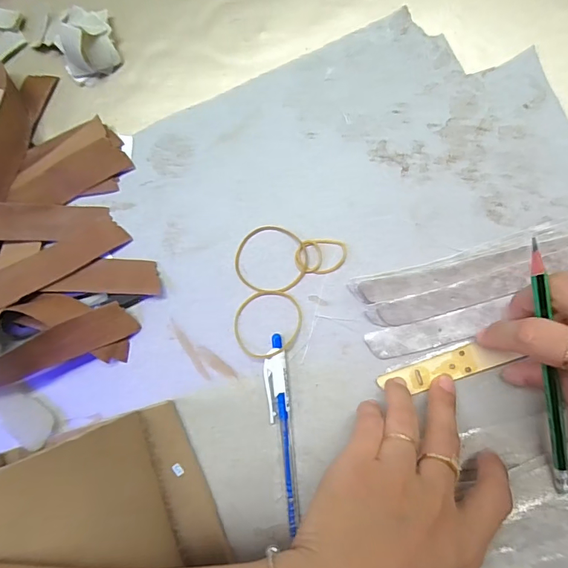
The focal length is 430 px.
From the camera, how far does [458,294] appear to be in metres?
0.268

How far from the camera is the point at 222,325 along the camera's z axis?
28.8 centimetres

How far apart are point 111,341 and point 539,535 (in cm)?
29.1

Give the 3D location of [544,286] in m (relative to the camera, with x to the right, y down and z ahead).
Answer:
(0.132, 0.001, 0.220)

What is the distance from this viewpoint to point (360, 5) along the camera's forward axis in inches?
11.45

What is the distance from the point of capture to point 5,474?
0.600 feet

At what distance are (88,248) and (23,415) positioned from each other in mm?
117

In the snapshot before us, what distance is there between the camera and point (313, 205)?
289 millimetres

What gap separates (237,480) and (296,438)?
4.8 cm

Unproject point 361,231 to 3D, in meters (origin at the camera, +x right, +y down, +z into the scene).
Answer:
(0.051, -0.034, 0.284)

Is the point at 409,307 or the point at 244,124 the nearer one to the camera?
the point at 409,307

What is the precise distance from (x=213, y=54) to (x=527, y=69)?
21.0 centimetres

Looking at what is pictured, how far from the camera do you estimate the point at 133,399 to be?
297 mm

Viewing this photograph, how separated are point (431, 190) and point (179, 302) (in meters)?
0.183

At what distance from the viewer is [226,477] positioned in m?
0.285

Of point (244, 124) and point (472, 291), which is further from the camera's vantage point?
point (244, 124)

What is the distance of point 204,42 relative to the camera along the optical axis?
0.305 m

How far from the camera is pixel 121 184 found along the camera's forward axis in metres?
0.302

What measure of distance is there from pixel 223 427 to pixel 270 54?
256 millimetres

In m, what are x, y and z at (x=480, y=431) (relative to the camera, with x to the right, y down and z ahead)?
(0.122, 0.091, 0.267)
